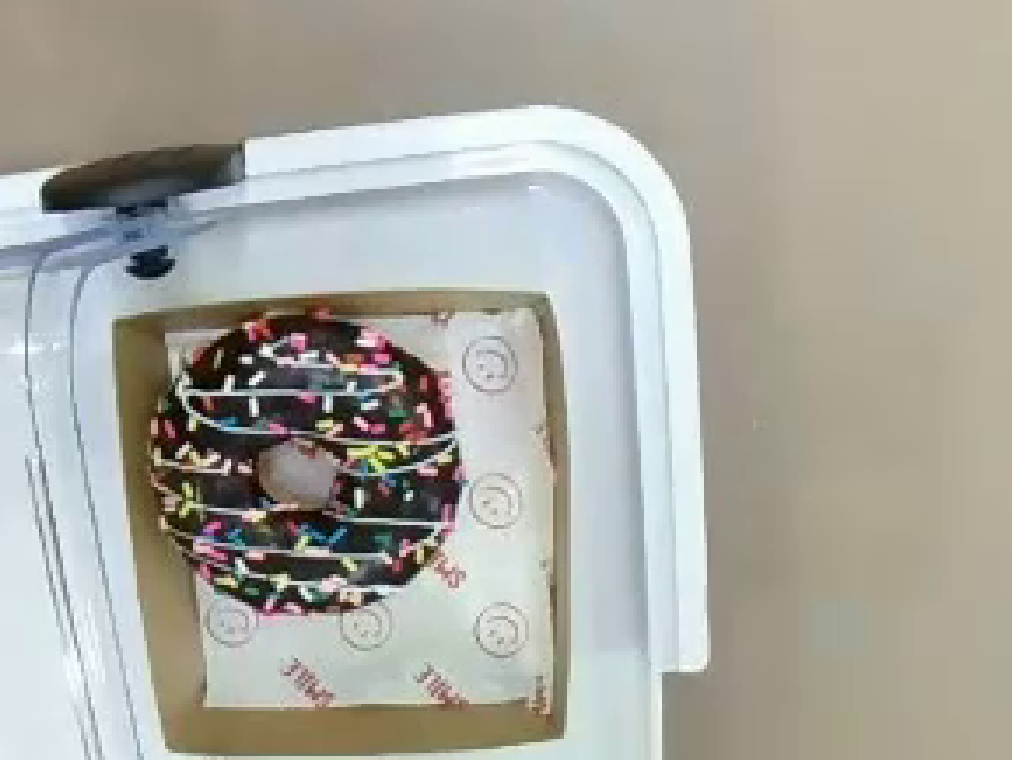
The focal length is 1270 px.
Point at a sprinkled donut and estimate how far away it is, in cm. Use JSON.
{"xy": [355, 415], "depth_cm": 36.0}
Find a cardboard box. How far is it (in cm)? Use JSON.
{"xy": [365, 730], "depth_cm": 40.7}
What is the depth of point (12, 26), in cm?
37.5
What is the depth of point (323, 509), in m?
0.371
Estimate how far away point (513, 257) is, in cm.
36.9
